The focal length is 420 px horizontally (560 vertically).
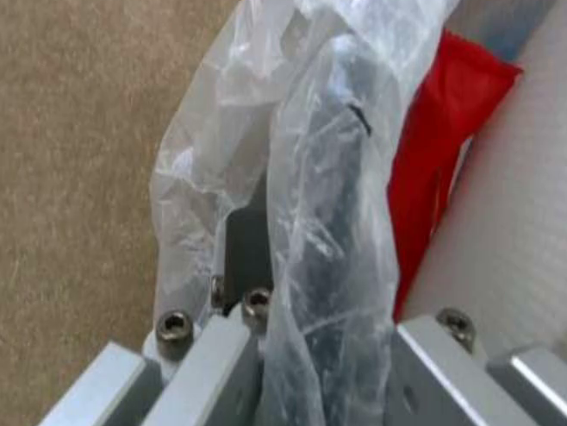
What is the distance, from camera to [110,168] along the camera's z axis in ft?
1.16

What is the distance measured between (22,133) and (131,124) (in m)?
0.09

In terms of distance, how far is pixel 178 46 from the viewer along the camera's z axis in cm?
42.9

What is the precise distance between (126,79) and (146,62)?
27mm

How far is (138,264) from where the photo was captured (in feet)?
1.12

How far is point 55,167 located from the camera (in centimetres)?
33.1

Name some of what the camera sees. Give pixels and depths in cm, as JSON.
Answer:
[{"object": "red wrapper", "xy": [442, 140], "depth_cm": 17.7}]

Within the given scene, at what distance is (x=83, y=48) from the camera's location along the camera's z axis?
0.38m

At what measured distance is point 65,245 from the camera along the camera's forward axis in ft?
1.04

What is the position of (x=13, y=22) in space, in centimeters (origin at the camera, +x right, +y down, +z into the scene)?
(-24.0, -12.7, 35.0)

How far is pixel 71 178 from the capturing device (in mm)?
335

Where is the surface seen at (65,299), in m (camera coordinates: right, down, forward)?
(-0.166, 0.050, 0.306)

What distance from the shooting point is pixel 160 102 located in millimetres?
399

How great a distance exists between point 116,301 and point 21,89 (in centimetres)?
16.0
